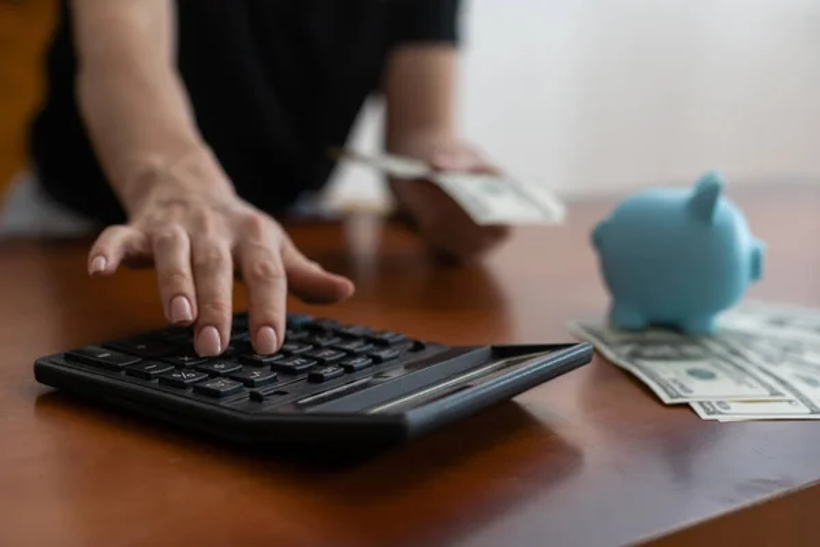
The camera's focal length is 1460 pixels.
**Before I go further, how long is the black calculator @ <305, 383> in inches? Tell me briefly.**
7.9 inches end to end.

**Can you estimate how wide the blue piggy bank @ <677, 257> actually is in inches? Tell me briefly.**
2.8 inches, roughly.

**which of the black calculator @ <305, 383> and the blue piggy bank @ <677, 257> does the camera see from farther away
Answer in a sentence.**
The blue piggy bank is farther.

